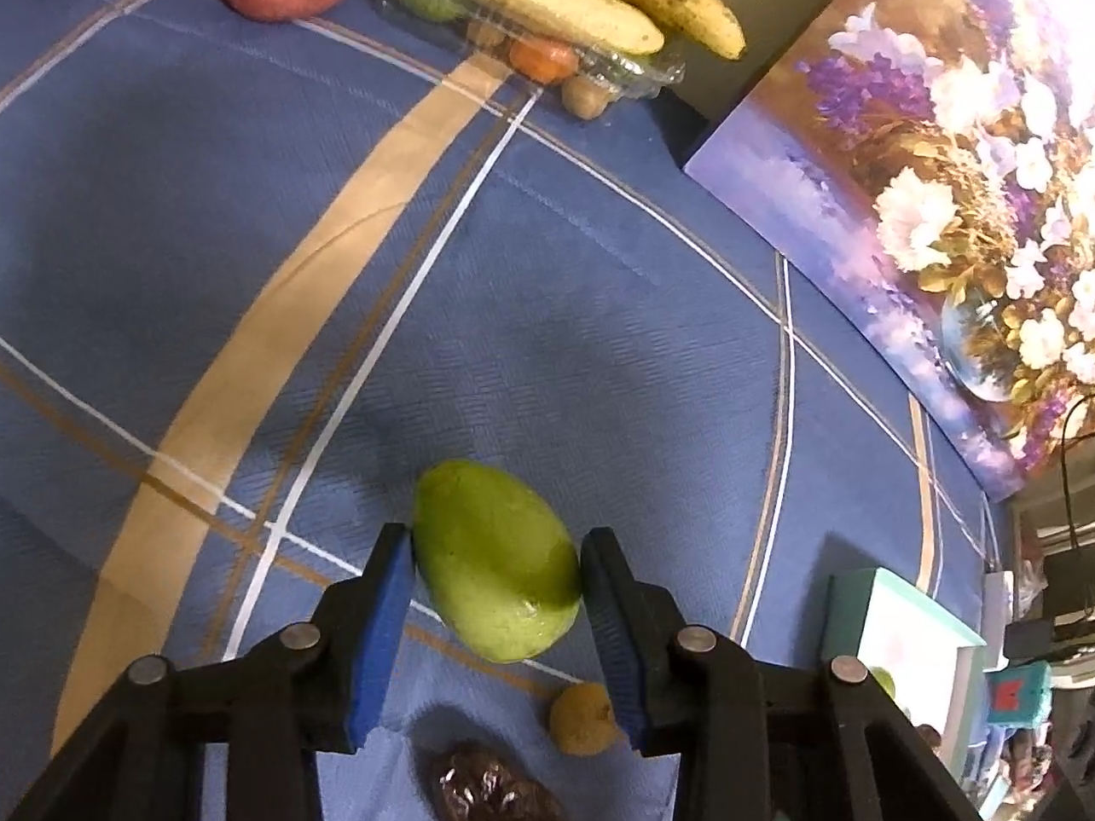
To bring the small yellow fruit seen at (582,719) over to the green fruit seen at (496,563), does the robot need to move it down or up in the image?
up
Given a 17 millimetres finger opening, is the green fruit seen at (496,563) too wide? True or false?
True.
